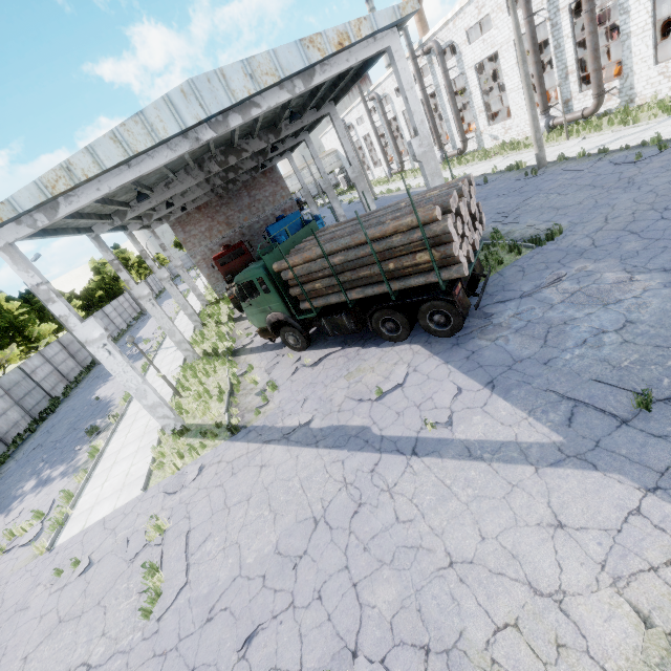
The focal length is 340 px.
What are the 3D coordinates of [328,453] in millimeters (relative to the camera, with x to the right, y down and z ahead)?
(-160, 2777, 7898)

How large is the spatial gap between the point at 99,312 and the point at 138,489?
38136mm

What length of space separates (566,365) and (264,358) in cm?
1093

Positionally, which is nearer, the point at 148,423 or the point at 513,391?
the point at 513,391

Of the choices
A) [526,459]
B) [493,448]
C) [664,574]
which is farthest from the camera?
[493,448]

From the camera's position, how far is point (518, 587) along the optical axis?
14.1ft

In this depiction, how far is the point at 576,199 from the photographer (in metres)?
13.4

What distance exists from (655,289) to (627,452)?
461 centimetres

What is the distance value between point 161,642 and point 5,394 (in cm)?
2531

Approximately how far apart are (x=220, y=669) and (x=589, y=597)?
208 inches

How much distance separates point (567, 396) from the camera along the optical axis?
6223 millimetres

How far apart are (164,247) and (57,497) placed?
2092 cm

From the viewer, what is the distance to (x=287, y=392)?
1114 centimetres

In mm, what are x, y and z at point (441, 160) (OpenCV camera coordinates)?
(11954, -19609, 37688)

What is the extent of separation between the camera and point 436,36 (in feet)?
102

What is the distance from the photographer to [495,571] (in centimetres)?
455

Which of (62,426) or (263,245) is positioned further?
(263,245)

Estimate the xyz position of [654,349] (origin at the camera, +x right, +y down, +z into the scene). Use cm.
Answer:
(594, 26, 625)

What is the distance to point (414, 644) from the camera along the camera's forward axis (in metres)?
4.31

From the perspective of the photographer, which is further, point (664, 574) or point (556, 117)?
point (556, 117)

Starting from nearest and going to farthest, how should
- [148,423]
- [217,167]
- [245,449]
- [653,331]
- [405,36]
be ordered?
[653,331] < [245,449] < [148,423] < [217,167] < [405,36]

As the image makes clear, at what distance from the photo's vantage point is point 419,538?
17.6 feet

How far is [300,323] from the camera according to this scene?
40.3 feet
